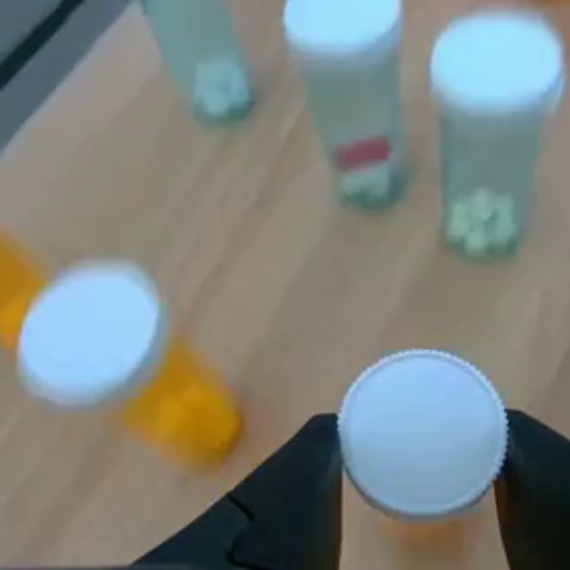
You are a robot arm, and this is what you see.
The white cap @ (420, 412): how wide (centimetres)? 2.6
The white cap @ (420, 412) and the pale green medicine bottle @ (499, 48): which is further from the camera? pale green medicine bottle
